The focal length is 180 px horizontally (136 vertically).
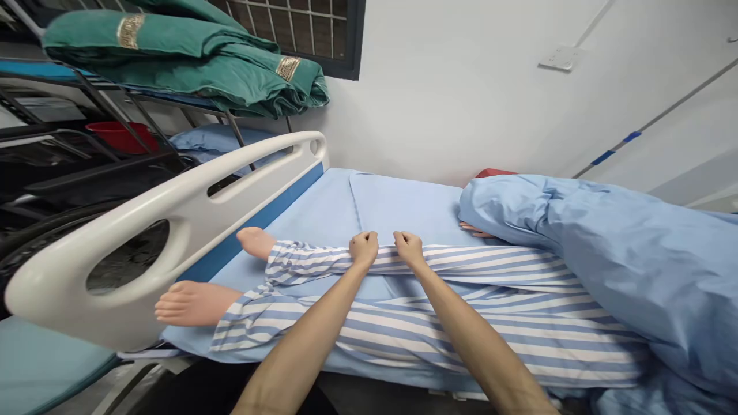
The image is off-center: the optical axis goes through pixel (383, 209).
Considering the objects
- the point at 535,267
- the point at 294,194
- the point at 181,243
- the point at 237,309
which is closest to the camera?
the point at 237,309

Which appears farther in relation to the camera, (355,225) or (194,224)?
(355,225)

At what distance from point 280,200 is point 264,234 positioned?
24.5 cm

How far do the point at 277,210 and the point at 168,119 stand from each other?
1.57 meters

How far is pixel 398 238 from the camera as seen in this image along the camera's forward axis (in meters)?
0.42

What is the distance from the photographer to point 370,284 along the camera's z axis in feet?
1.53

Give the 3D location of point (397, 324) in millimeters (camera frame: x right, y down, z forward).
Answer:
(26, 279, 327)

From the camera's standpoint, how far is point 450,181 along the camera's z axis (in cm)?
140.4

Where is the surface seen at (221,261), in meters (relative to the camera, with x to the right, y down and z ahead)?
(-0.390, 0.168, 0.434)

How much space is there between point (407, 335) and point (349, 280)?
161 millimetres

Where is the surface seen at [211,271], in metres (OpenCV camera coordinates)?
(-0.398, 0.193, 0.415)

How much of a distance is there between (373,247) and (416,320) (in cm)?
19.4

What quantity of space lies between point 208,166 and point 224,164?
0.089ft

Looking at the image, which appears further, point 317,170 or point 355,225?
point 317,170

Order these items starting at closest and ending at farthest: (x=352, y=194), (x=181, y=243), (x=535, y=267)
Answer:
(x=181, y=243) < (x=535, y=267) < (x=352, y=194)

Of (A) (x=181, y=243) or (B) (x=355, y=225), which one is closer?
(A) (x=181, y=243)

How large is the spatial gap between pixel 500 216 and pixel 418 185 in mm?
459

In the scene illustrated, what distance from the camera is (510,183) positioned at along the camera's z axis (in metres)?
0.61

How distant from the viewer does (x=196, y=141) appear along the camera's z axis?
107.0cm

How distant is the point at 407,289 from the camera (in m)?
0.47

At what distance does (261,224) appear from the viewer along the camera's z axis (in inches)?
21.21

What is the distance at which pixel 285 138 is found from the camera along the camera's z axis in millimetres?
555

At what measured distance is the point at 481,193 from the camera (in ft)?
2.07
